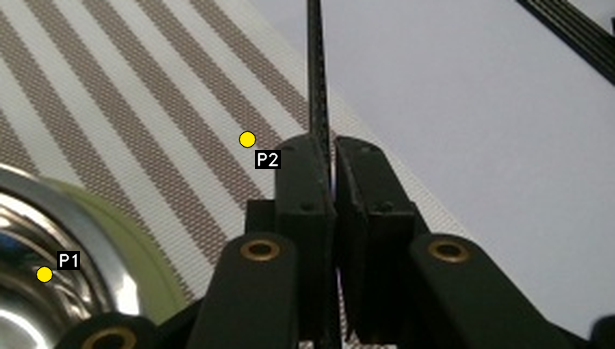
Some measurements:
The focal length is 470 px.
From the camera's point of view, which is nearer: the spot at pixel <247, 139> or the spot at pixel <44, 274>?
spot at pixel <44, 274>
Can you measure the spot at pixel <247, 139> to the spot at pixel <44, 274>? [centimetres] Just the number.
9.6
